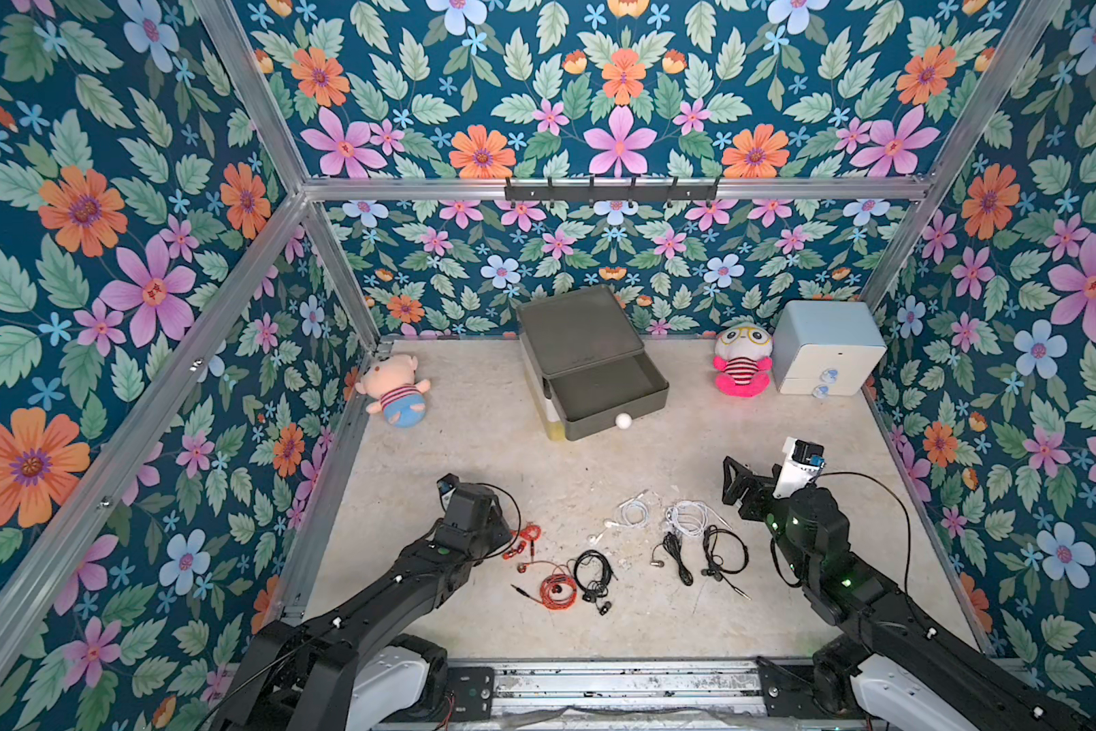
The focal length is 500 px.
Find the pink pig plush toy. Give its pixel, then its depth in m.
(389, 379), 1.057 m
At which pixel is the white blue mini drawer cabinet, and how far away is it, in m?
(819, 349), 1.008 m
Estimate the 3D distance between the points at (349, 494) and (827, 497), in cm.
83.1
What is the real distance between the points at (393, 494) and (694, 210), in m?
0.82
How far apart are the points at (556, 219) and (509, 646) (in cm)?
79.5
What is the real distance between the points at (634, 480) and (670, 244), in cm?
50.6
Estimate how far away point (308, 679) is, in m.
0.42
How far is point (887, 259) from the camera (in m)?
1.07
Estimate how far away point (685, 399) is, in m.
1.12
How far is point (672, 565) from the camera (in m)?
0.88
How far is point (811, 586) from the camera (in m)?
0.62
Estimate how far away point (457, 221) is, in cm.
102.1
